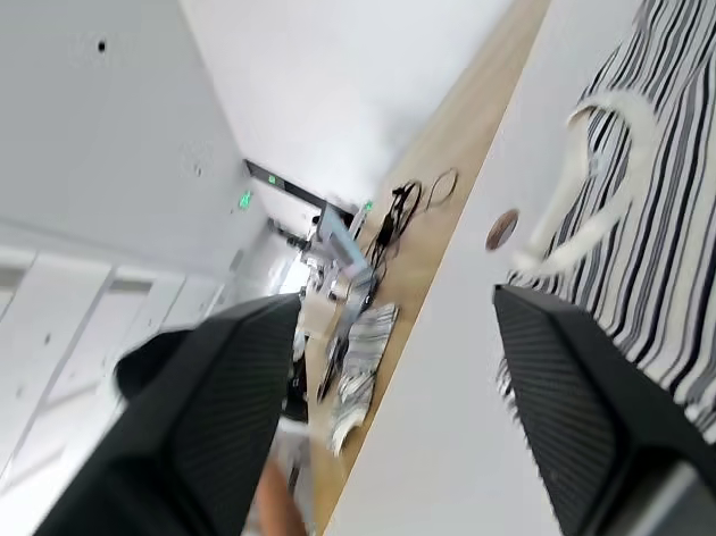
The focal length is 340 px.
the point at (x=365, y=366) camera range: 62.0 centimetres
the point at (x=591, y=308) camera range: 20.1 centimetres
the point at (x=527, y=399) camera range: 7.8 centimetres
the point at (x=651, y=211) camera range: 19.4 centimetres
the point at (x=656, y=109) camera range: 22.7 centimetres
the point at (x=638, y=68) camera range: 26.6 centimetres
